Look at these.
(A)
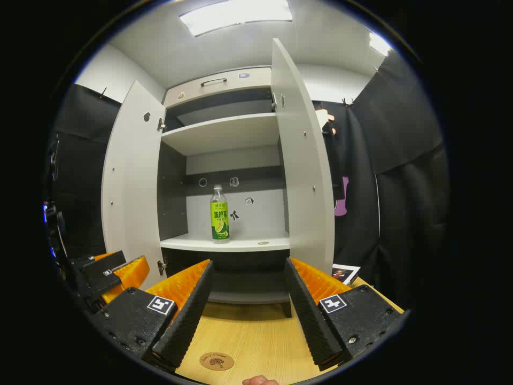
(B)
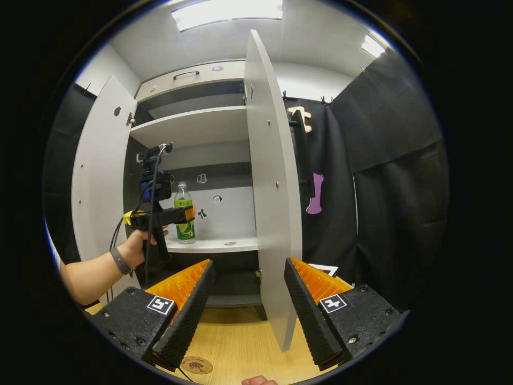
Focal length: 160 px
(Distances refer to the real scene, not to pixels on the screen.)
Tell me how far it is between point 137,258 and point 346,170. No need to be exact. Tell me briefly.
Point 137,258 and point 346,170 sit about 1202 mm from each other.
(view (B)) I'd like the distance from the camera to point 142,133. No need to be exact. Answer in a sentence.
The estimated depth of point 142,133 from the camera is 435 mm.
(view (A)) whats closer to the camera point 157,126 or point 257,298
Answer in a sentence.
Comparing point 157,126 and point 257,298, the smaller distance from the camera belongs to point 257,298.
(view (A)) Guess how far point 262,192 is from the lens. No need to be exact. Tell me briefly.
The depth of point 262,192 is 732 mm.
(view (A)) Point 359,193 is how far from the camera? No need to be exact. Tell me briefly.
Point 359,193 sits 907 mm from the camera.
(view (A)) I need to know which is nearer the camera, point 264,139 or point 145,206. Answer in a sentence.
Comparing point 264,139 with point 145,206, the nearer to the camera is point 145,206.
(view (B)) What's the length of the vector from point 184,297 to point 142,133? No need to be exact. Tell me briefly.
The estimated distance from point 142,133 to point 184,297 is 612 mm.
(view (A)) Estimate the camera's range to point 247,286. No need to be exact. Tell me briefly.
The scene depth at point 247,286 is 494 mm.
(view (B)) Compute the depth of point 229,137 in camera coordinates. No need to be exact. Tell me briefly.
Point 229,137 appears at a camera distance of 640 mm.
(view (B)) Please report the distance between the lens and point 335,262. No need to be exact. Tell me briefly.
Point 335,262 appears at a camera distance of 964 mm.
